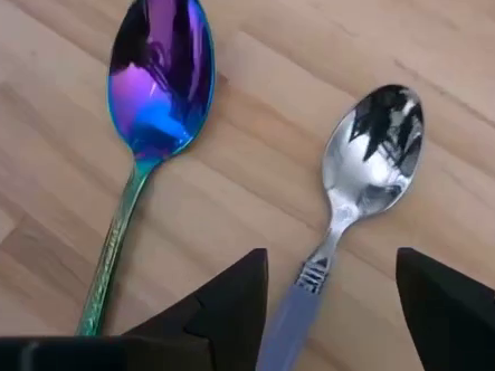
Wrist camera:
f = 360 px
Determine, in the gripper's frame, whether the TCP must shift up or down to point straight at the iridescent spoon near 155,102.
Up
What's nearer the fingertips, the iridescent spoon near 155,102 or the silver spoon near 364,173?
The silver spoon
